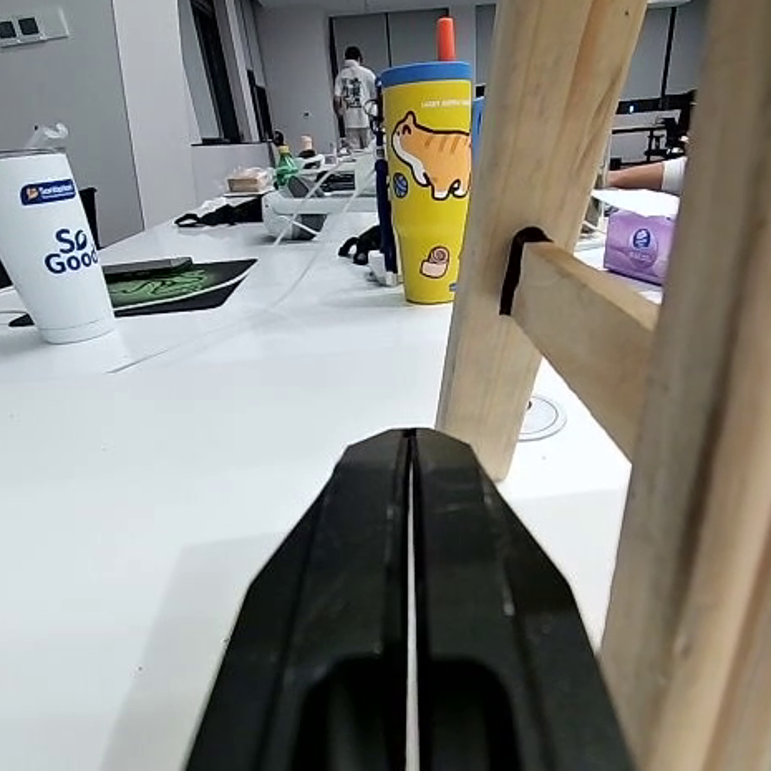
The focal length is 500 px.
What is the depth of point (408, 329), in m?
0.455
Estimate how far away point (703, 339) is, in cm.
5.6
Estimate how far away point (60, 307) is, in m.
0.479
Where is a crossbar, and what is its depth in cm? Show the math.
Position in the image: (592, 330)
Edges: (551, 365), (637, 289)
Size in pixels = sqrt((637 - 551)**2 + (365 - 289)**2) = 115 px
Actual size ~ 2.6 cm
Distance = focal length * actual size / size in pixels = 500 * 2.6 / 115 = 11.3 cm
